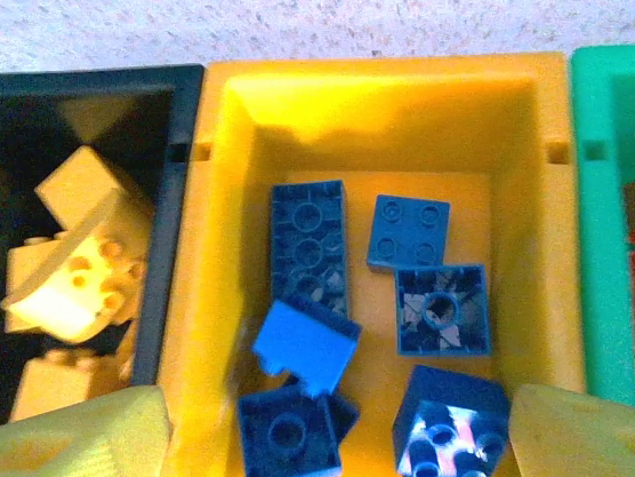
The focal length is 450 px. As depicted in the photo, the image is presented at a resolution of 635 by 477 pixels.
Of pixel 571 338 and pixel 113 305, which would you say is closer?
pixel 571 338

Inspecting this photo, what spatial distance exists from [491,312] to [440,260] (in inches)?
1.15

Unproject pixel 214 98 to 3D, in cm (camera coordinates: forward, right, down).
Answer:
(15.5, -3.6, -4.8)

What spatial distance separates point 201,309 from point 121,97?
3.39 inches

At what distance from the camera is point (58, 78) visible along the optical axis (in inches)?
6.79

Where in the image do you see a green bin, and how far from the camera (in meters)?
(599,192), 0.124 meters

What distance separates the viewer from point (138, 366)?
5.47 inches

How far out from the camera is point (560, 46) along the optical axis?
21.9cm

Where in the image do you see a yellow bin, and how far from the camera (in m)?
(376, 72), 0.147 m

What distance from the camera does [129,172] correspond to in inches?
8.77

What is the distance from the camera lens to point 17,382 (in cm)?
22.8

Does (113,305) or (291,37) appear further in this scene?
(291,37)

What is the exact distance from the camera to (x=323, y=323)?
6.23 inches

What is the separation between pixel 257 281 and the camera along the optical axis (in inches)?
7.38

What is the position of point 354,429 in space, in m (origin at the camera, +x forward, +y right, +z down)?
(0.186, 0.016, 0.080)

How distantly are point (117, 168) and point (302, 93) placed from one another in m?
0.11

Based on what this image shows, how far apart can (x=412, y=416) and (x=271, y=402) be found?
49 millimetres

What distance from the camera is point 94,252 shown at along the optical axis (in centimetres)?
18.2

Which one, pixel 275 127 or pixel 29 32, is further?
pixel 29 32
